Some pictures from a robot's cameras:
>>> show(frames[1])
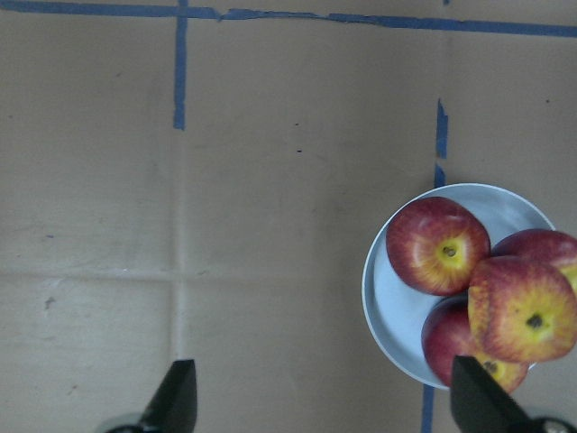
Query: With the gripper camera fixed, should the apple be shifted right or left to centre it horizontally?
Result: left
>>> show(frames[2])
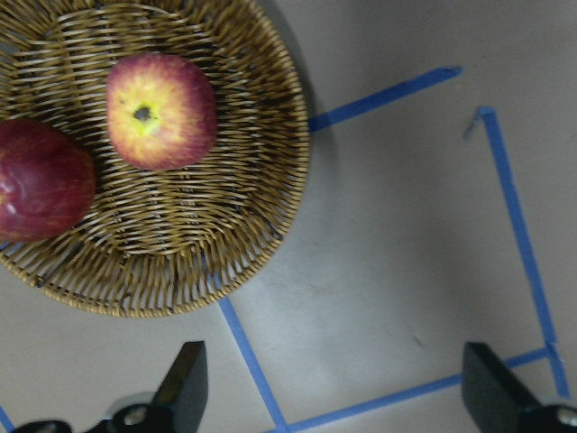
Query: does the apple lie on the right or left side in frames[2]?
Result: left
